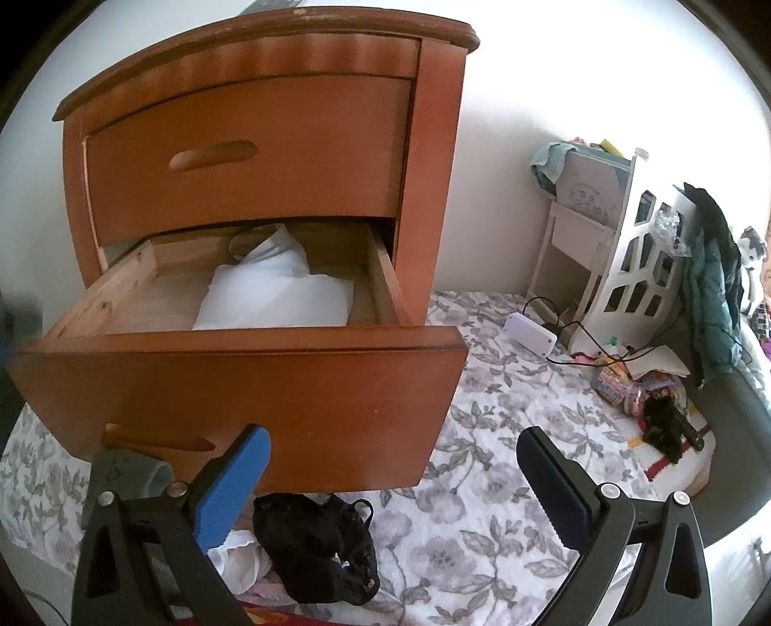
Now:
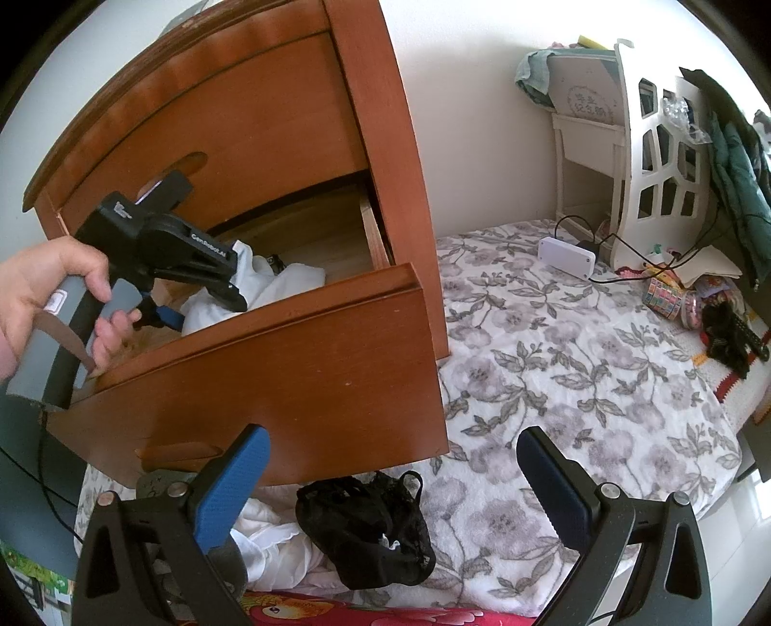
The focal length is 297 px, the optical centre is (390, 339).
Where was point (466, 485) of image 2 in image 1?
[412, 520]
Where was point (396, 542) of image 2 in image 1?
[346, 563]
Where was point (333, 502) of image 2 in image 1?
[291, 517]
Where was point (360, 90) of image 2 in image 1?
[416, 147]
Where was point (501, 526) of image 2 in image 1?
[441, 561]
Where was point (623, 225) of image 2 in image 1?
[588, 315]
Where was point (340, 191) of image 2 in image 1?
[352, 226]
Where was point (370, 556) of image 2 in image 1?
[327, 573]
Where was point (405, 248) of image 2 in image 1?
[402, 298]
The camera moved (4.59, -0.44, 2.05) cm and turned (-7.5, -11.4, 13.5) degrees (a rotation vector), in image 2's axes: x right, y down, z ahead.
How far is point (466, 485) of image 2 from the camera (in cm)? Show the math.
In image 1: (412, 520)
Lens distortion: too large to triangulate
Depth by eye ≈ 28.0 cm
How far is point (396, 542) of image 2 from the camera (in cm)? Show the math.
In image 1: (346, 563)
Lens distortion: too large to triangulate
Depth by eye ≈ 22.3 cm
